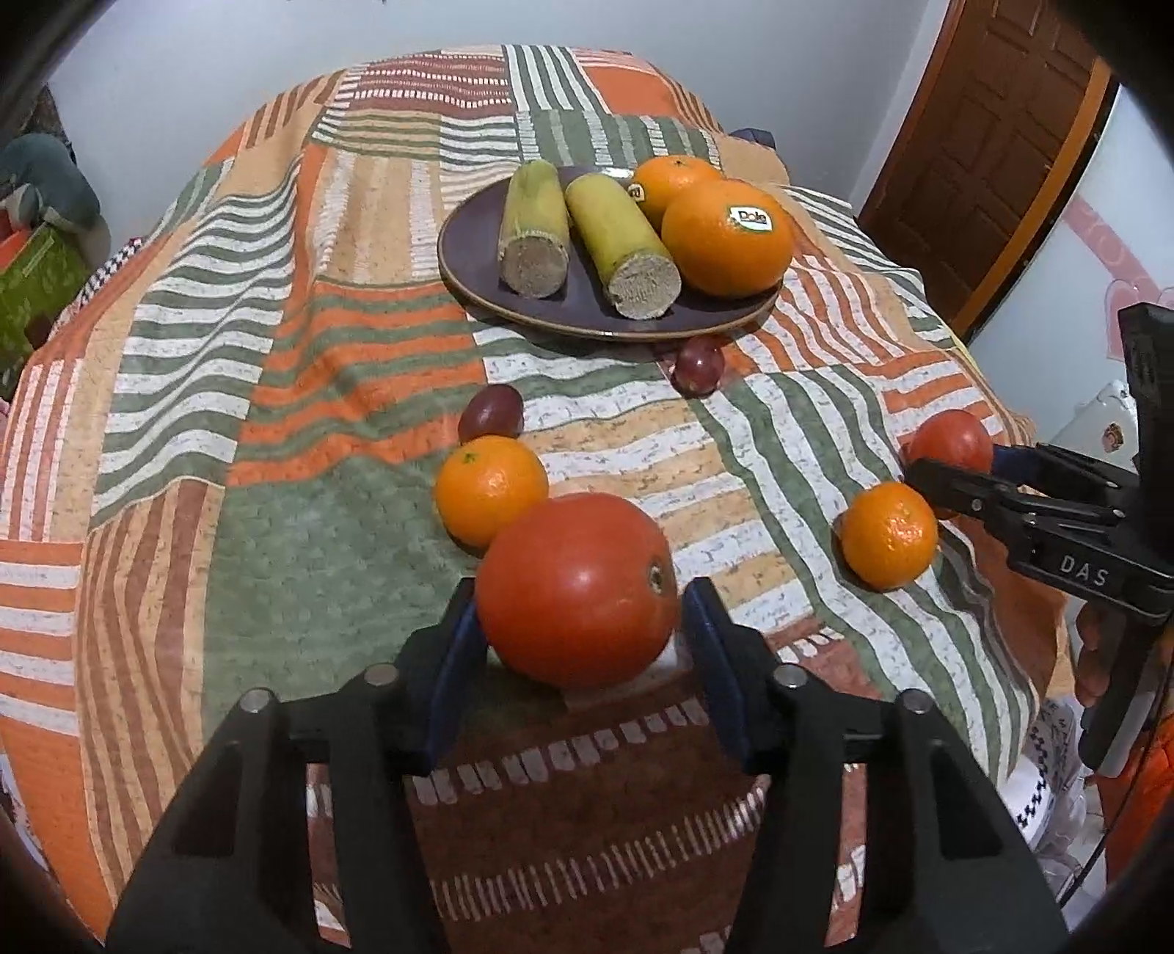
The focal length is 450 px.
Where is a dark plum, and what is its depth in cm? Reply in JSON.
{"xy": [490, 412], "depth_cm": 14.7}
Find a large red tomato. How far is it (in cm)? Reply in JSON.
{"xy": [577, 591], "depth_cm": 8.7}
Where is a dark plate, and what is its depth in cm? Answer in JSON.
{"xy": [470, 257], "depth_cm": 20.8}
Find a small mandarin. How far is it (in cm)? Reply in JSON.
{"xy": [490, 489], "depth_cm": 12.2}
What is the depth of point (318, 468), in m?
0.145
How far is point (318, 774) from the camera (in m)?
0.084
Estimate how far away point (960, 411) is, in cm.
15.6
